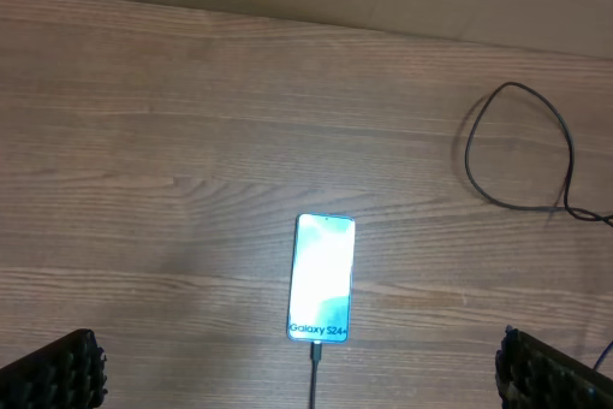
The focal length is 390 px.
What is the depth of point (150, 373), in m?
0.45
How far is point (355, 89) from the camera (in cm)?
56.1
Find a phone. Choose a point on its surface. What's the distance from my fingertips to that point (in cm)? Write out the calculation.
Where the fingertips would meet: pixel (285, 353), depth ≈ 9.5 cm
Phone: pixel (321, 272), depth ≈ 49.5 cm
Forward = object depth − fingertip depth = 49.5 − 9.5 = 40.0 cm
Right of the fingertips ≈ 4.1 cm
Down from the fingertips ≈ 3.9 cm
Straight-line distance = √(forward² + right² + down²) = √(40.0² + 4.1² + 3.9²) = 40.4 cm
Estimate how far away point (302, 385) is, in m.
0.47
